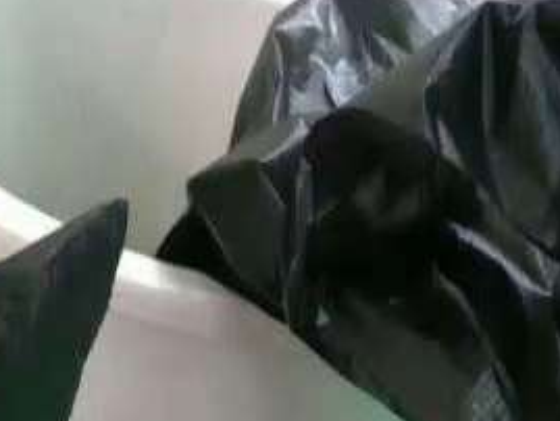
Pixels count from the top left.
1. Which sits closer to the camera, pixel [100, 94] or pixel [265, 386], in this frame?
pixel [265, 386]
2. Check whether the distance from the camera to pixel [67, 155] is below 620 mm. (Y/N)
Y
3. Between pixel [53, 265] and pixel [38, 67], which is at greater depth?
pixel [38, 67]
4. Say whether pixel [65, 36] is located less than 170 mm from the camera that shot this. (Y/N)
N
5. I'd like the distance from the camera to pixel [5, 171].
324 mm
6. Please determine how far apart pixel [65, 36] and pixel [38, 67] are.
20 mm
